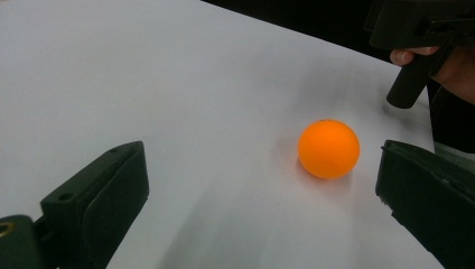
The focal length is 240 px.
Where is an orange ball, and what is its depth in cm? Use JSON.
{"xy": [328, 144], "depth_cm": 15.2}
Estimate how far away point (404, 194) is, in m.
0.07
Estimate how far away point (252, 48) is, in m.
0.30
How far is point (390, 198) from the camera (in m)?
0.08
